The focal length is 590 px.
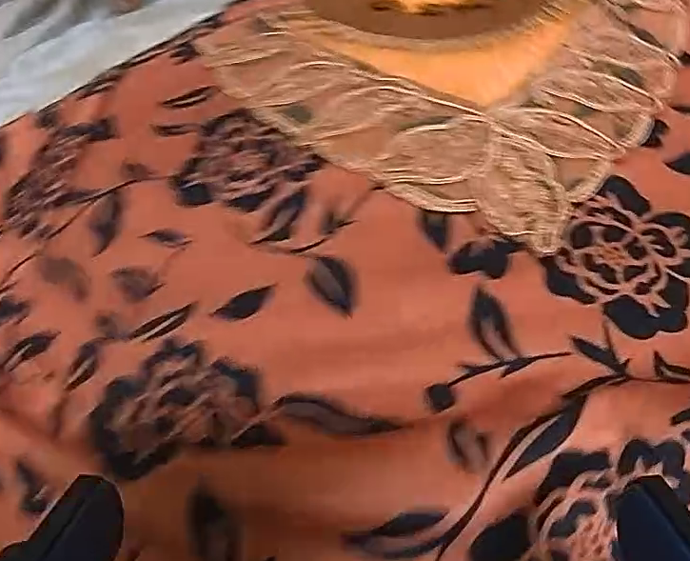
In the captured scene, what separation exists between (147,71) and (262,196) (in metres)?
0.142

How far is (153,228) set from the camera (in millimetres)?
254

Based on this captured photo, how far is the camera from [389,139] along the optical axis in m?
0.257

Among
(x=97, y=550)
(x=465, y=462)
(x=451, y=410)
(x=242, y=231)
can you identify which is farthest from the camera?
(x=242, y=231)

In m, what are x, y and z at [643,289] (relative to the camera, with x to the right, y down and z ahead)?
(0.109, 0.002, 0.194)

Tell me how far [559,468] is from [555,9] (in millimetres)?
245

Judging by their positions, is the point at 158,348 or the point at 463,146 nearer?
the point at 158,348

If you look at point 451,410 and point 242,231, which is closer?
point 451,410

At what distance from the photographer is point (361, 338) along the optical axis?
0.675 feet

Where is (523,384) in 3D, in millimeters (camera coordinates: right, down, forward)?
(59, 34, 183)

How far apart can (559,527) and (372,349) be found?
3.51 inches

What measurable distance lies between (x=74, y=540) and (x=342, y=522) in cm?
8.3

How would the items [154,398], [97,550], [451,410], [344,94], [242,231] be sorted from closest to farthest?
[97,550] < [451,410] < [154,398] < [242,231] < [344,94]

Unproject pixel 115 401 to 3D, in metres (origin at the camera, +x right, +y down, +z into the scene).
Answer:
(-0.087, 0.045, 0.206)

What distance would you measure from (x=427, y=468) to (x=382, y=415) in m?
0.037

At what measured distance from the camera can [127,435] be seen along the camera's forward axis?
19.6 centimetres

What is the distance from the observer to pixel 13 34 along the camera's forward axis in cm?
41.8

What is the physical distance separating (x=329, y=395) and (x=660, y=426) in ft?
0.350

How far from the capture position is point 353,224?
236 mm

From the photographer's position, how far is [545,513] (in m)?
0.143

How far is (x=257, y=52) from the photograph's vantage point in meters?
0.312

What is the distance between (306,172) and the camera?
0.836ft

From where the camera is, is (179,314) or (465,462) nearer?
(465,462)
